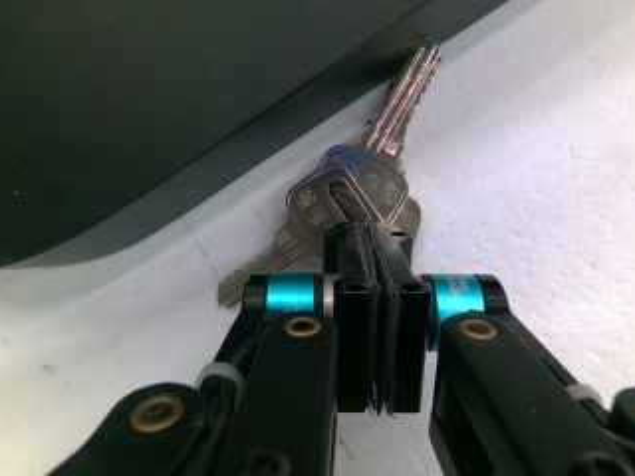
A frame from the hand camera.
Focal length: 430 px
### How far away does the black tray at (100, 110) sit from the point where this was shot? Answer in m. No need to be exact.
Estimated at 0.13 meters.

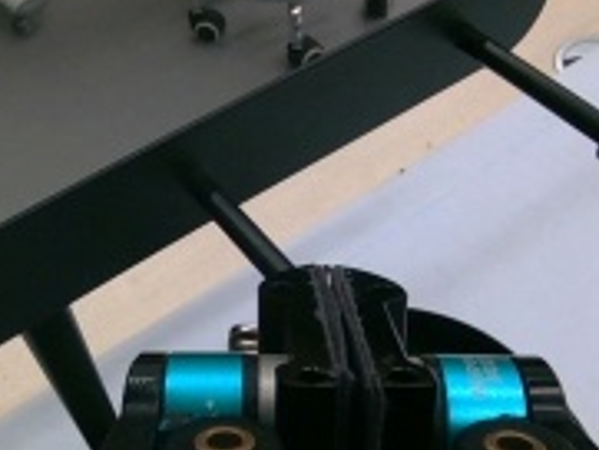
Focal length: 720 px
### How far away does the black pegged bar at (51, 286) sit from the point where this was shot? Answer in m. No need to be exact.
Estimated at 0.12 meters.

